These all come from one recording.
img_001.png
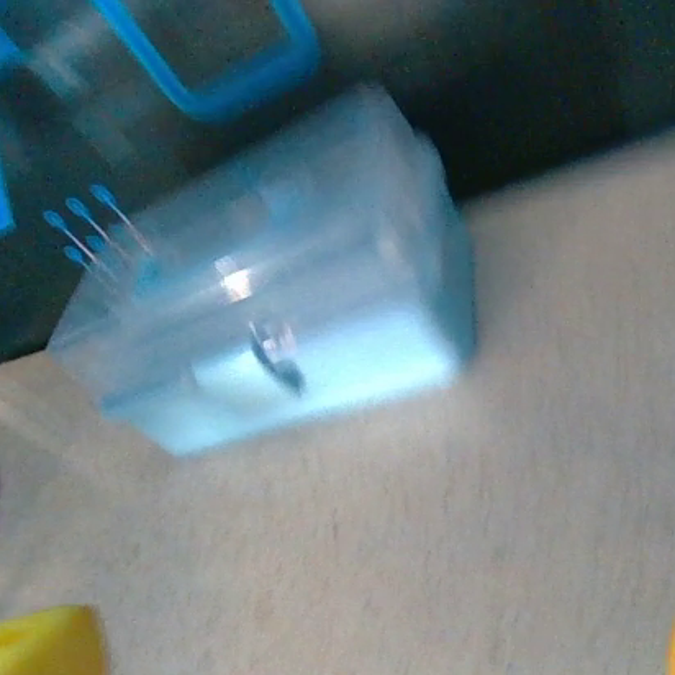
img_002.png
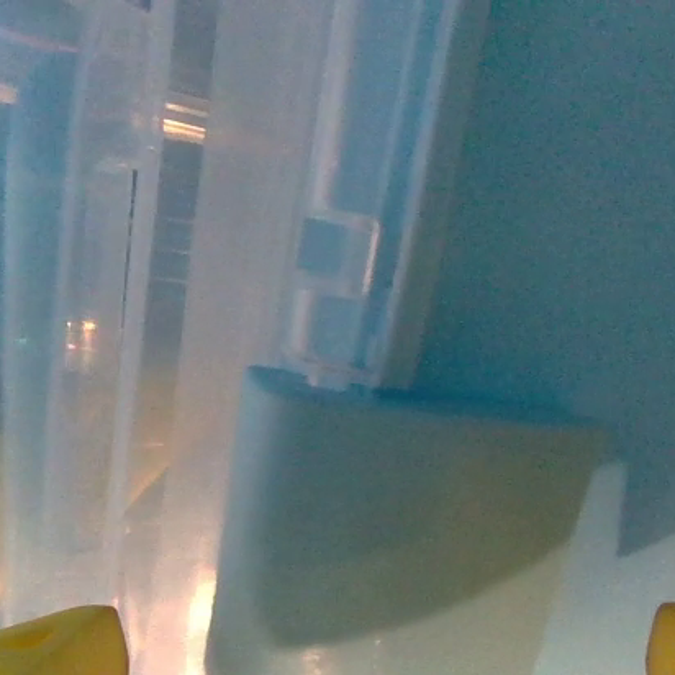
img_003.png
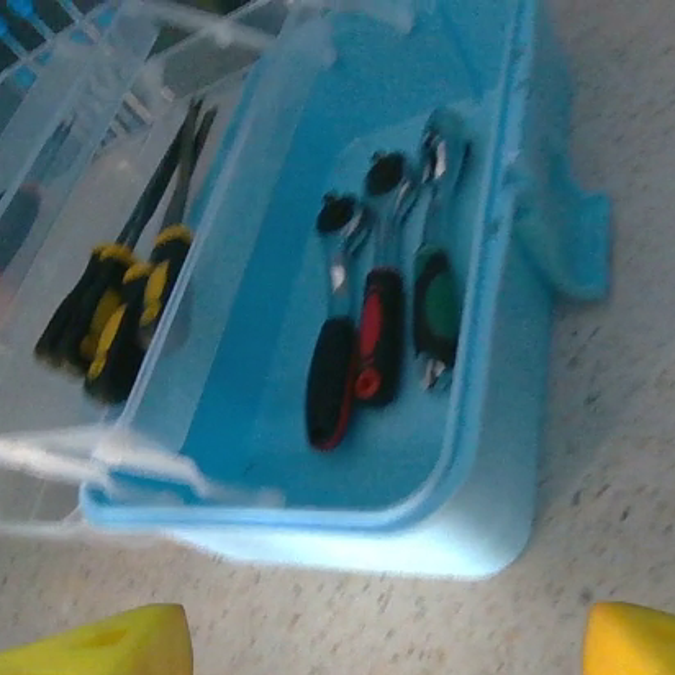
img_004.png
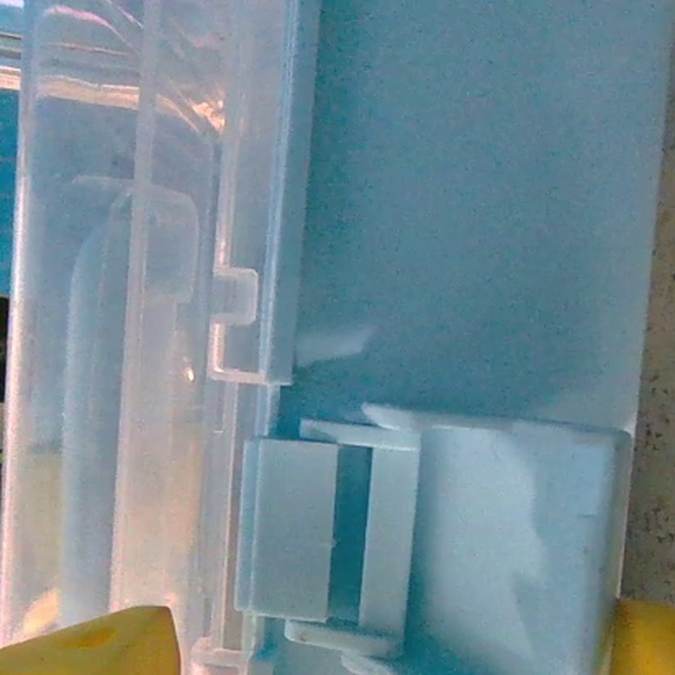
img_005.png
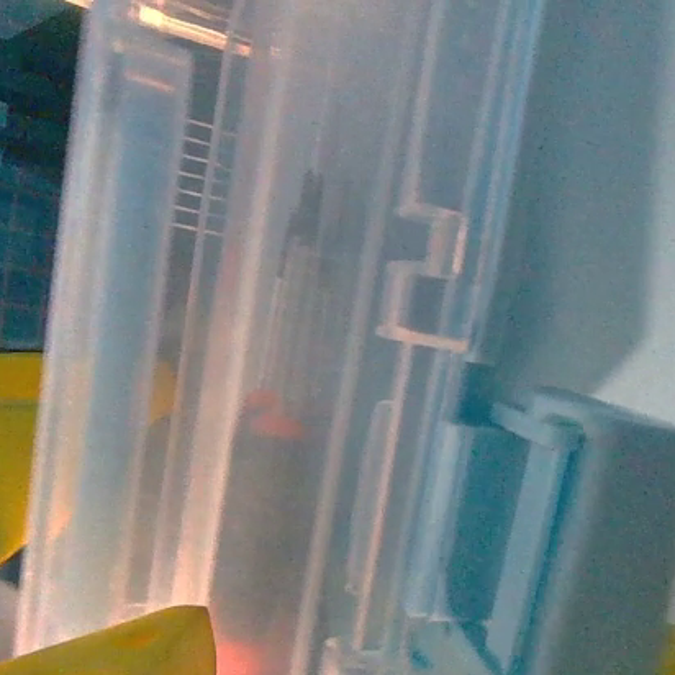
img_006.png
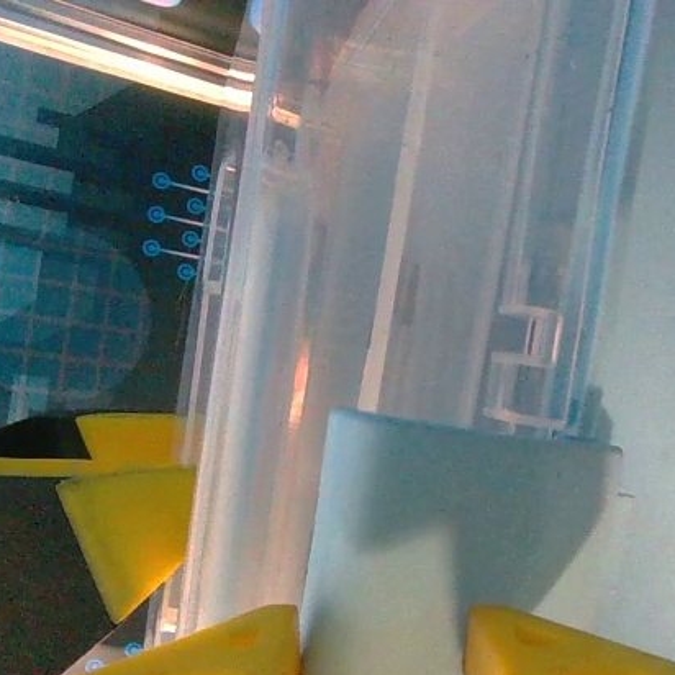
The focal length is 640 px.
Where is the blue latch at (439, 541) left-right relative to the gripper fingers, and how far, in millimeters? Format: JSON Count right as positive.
{"right_mm": 8}
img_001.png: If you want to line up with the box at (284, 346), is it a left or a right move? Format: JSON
{"answer": "left"}
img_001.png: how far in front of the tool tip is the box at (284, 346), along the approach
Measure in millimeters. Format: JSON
{"answer_mm": 277}
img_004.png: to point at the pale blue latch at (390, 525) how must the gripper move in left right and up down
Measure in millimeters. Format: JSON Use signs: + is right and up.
{"right_mm": 1, "up_mm": 16}
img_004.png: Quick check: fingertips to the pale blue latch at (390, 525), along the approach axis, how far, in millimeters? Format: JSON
{"answer_mm": 6}
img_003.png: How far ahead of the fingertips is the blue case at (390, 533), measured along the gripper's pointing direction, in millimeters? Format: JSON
{"answer_mm": 58}
